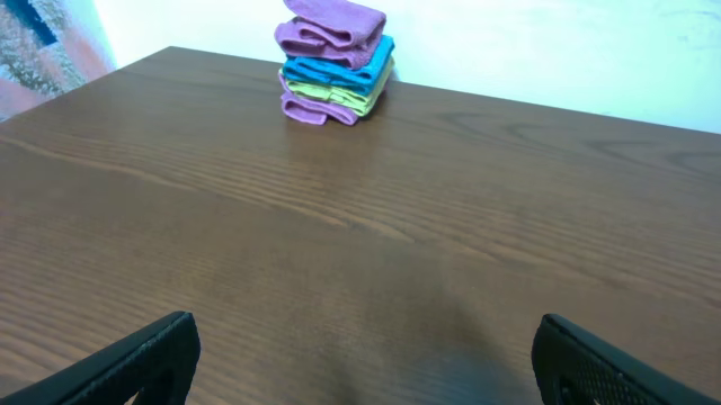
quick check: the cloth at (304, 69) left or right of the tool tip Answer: left
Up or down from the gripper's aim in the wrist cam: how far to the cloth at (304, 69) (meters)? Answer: up 0.023
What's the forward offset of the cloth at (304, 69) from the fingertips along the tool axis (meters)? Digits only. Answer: 0.407
